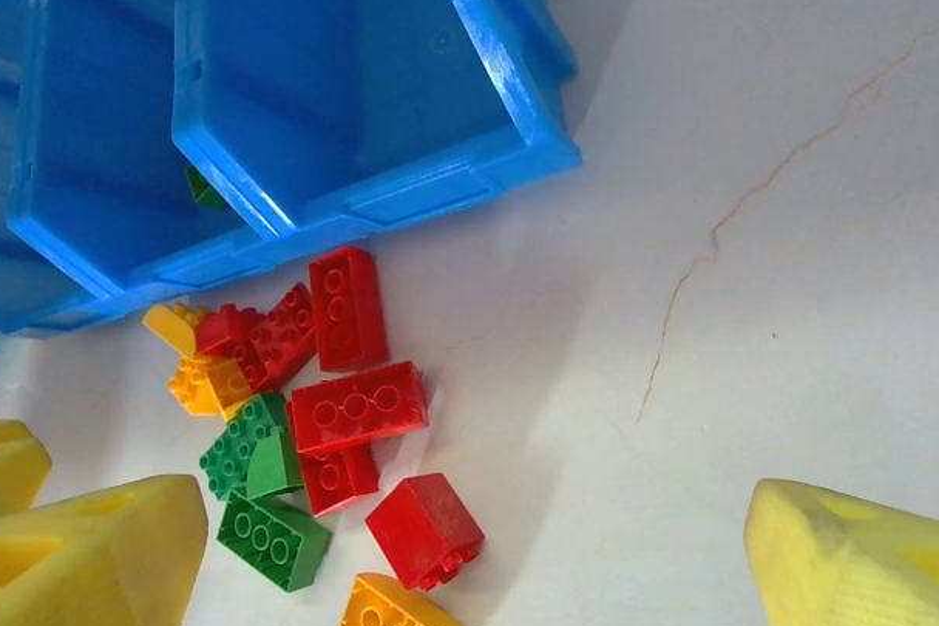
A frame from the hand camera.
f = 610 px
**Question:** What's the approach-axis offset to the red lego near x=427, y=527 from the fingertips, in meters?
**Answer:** Approx. 0.125 m

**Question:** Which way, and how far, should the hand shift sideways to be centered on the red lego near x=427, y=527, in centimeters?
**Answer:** 2.1 cm left

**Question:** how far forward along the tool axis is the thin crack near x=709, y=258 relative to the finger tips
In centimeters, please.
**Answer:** Approx. 16.8 cm

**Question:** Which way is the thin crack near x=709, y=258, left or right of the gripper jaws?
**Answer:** Right

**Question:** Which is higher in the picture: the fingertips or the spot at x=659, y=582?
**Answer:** The fingertips

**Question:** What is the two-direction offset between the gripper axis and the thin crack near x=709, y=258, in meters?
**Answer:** 0.100 m right, 0.032 m down

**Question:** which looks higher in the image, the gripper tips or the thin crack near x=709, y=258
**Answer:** The thin crack near x=709, y=258

